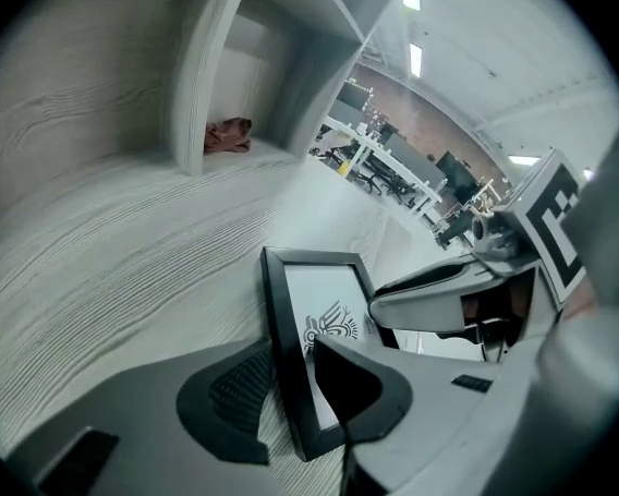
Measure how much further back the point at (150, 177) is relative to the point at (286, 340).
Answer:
3.4cm.
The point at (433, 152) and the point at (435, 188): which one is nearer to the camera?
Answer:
The point at (435, 188).
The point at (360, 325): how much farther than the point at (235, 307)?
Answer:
3.1cm.
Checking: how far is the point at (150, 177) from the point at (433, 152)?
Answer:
540.5cm.
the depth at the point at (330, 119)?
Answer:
192.5cm.
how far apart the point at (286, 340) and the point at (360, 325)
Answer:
7.3cm.
